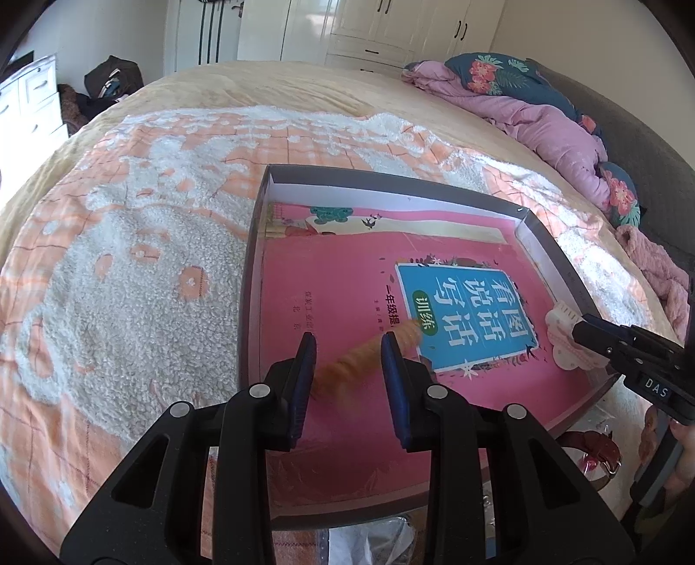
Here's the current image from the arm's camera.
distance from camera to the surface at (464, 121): 0.78 metres.
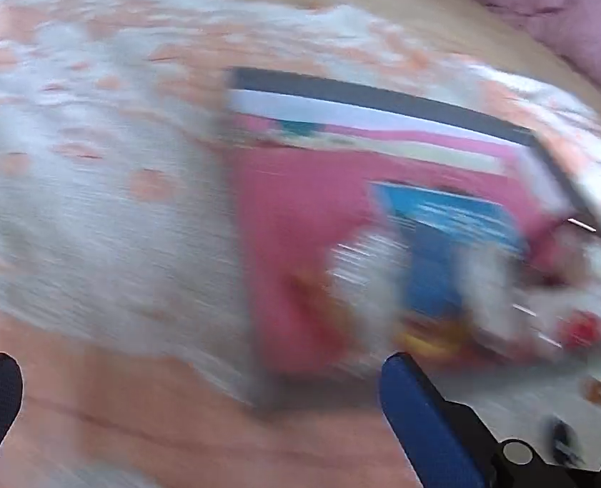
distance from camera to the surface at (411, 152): 0.34 metres.
